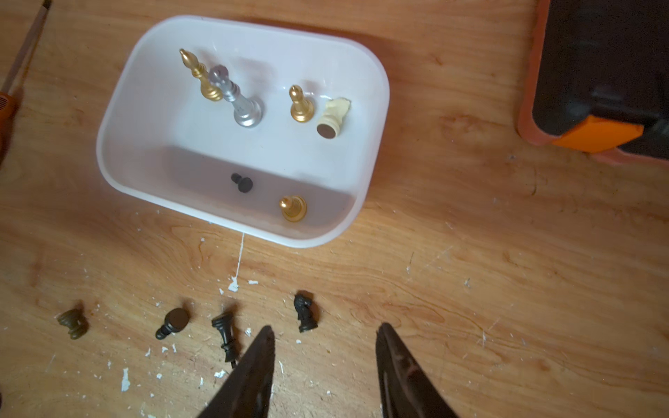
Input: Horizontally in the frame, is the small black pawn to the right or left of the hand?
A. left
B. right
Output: A. left
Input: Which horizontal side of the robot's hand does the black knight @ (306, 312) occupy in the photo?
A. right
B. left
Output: B. left
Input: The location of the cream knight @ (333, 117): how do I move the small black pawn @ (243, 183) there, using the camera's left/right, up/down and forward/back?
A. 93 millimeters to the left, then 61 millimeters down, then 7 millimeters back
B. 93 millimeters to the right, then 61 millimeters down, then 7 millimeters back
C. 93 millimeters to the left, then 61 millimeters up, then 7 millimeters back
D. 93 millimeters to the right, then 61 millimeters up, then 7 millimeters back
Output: D. 93 millimeters to the right, then 61 millimeters up, then 7 millimeters back
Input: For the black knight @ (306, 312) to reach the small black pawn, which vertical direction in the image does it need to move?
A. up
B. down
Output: A. up
